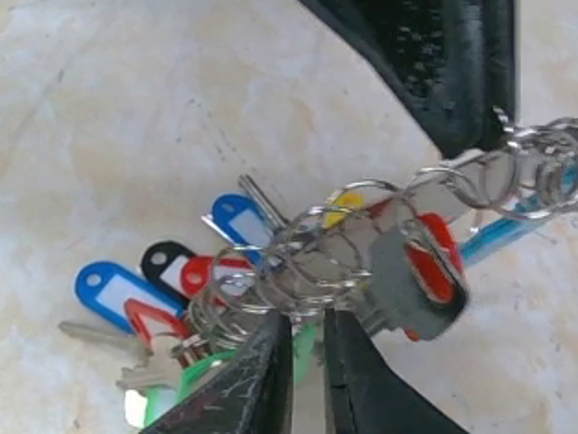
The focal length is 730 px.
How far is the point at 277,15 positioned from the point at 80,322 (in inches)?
7.09

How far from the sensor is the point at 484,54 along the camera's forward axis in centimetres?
13.0

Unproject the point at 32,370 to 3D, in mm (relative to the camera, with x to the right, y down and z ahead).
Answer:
(-97, 58, 279)

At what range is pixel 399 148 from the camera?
35.1 centimetres

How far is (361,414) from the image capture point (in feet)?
0.287

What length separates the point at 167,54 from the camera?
346 mm

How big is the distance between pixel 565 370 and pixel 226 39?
224 millimetres

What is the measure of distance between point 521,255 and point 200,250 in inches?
5.99

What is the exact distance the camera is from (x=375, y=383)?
104 millimetres

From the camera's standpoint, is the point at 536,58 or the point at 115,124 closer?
the point at 115,124

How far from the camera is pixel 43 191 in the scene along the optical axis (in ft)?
1.010

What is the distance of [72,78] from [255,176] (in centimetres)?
9.3

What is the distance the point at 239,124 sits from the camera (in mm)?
339

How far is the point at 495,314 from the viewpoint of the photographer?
12.87 inches

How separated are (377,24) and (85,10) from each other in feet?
0.786

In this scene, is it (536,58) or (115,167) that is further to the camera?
(536,58)

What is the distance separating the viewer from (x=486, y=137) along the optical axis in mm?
137

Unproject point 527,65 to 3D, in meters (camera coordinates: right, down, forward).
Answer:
(0.130, -0.083, 0.389)

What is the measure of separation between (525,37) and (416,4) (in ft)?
0.960

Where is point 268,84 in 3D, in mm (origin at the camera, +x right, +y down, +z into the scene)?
(-9, -64, 351)
